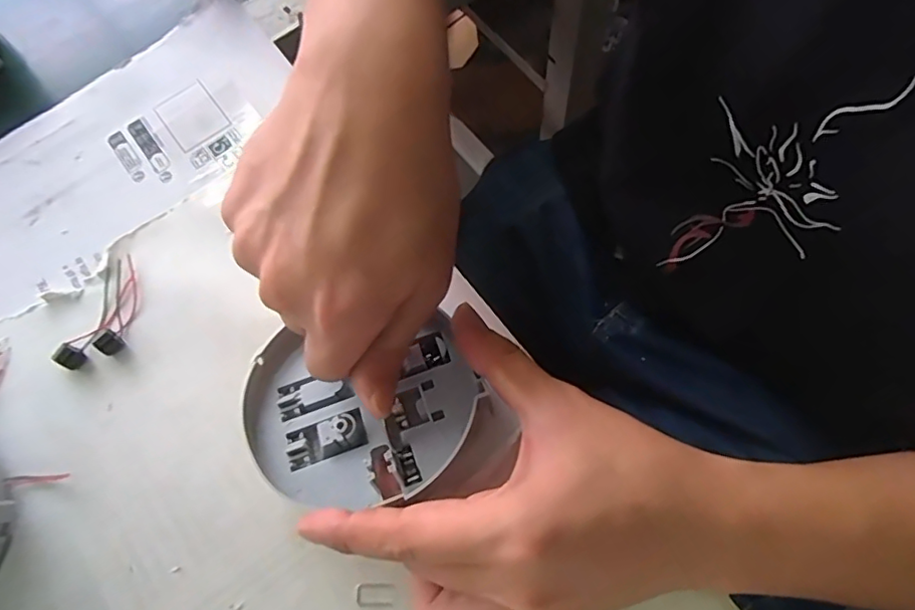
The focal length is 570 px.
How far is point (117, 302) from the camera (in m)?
0.292
